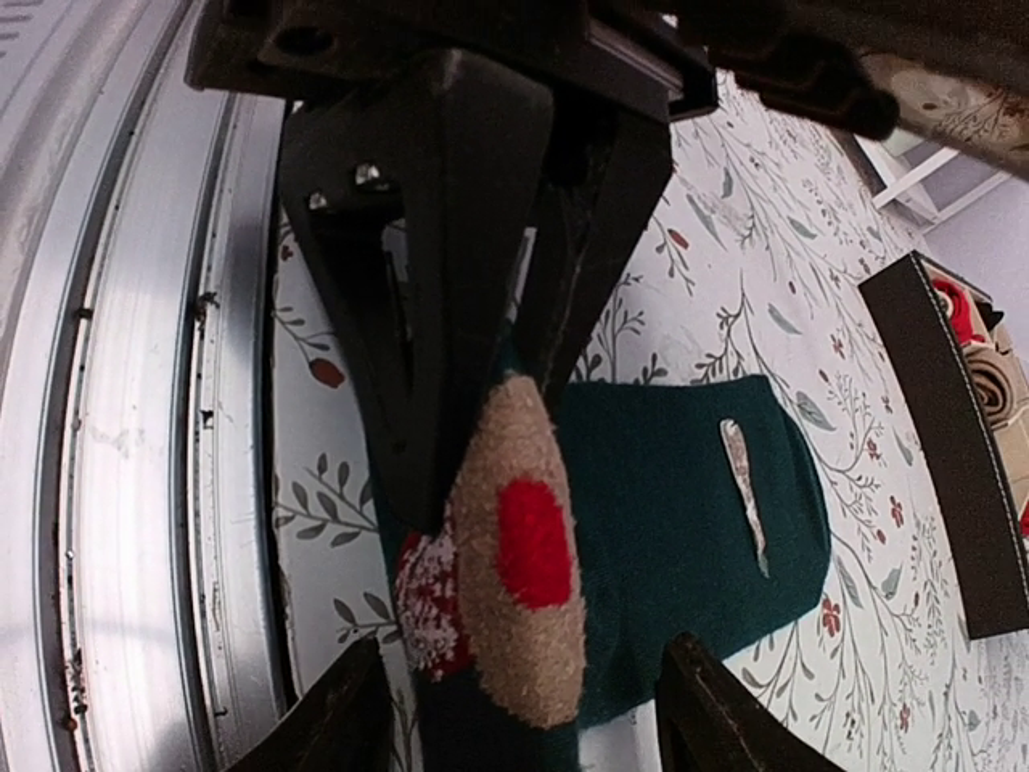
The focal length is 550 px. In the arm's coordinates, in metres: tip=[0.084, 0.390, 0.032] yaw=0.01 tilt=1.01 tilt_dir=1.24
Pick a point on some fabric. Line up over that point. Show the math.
Fabric: at (549, 655)
Where the gripper would land: (524, 662)
Error right in the picture ≈ -0.008 m, ignoring height (the point only appears right of the landing spot because of the viewpoint)
Error up in the picture ≈ 0.002 m
Picture right, in the arm's axes = (cos(yaw), sin(yaw)) = (cos(0.01), sin(0.01)) = (1.000, 0.010)
Picture up, in the arm's axes = (-sin(yaw), cos(yaw)) = (-0.010, 1.000)
Move = error right × picture right + error up × picture up = -0.008 × (1.000, 0.010) + 0.002 × (-0.010, 1.000) = (-0.008, 0.002) m
Goal = tip + move = (0.084, 0.390) + (-0.008, 0.002) = (0.076, 0.392) m
Length of the move = √((-0.008)² + 0.002²) = 0.008 m
Already lined up (within 0.02 m)? 0.008 < 0.02, so yes
